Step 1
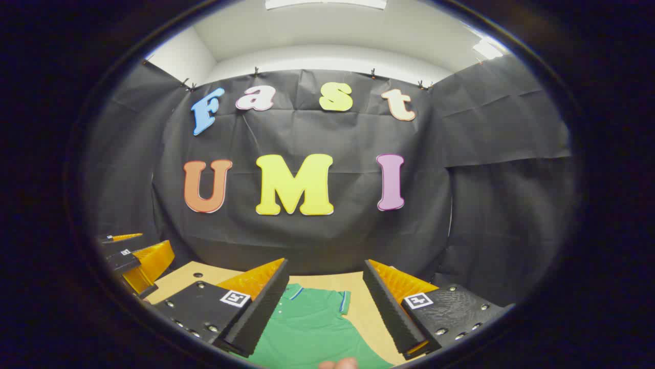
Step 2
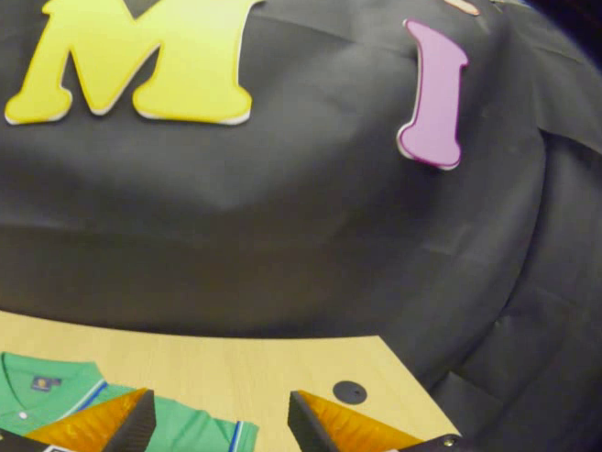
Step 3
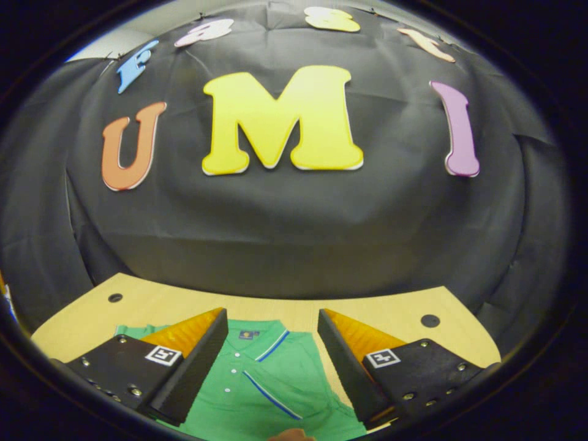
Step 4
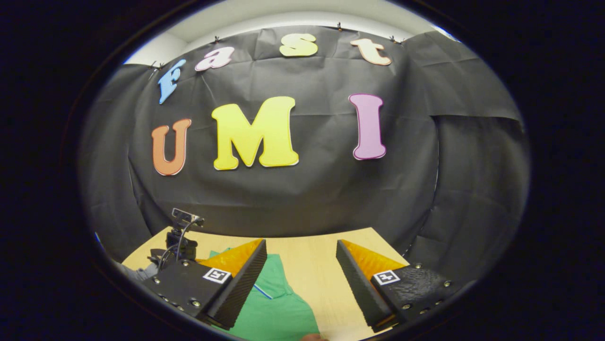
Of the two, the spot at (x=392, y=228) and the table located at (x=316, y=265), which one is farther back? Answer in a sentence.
Comparing the spot at (x=392, y=228) with the table located at (x=316, y=265), the object at greater depth is the spot at (x=392, y=228).
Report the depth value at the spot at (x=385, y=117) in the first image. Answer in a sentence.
The camera sees the spot at (x=385, y=117) in the first image at a depth of 909 millimeters.
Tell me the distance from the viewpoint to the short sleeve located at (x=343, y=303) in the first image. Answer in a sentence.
The range from the camera to the short sleeve located at (x=343, y=303) in the first image is 459 millimeters.
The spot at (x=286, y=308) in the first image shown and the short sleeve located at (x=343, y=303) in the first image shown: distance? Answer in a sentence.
The spot at (x=286, y=308) in the first image shown and the short sleeve located at (x=343, y=303) in the first image shown sit about 207 millimeters from each other.
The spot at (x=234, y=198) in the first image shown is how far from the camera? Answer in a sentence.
As far as I can tell, the spot at (x=234, y=198) in the first image shown is 705 millimeters from the camera.
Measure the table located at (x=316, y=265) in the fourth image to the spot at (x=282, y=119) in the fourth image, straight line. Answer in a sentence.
The straight-line distance between the table located at (x=316, y=265) in the fourth image and the spot at (x=282, y=119) in the fourth image is 610 millimeters.
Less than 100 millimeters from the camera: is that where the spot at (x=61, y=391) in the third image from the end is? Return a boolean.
false
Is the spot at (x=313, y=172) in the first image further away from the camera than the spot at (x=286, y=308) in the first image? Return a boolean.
true
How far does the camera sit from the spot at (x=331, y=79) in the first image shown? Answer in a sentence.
In camera coordinates, the spot at (x=331, y=79) in the first image shown has a depth of 894 millimeters.
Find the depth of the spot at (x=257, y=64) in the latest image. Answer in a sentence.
The spot at (x=257, y=64) in the latest image has a depth from the camera of 518 millimeters.
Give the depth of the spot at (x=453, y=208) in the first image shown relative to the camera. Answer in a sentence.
The spot at (x=453, y=208) in the first image shown sits 833 millimeters from the camera.
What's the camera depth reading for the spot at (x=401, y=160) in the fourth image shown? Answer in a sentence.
The distance between the camera and the spot at (x=401, y=160) in the fourth image shown comes out to 582 millimeters.
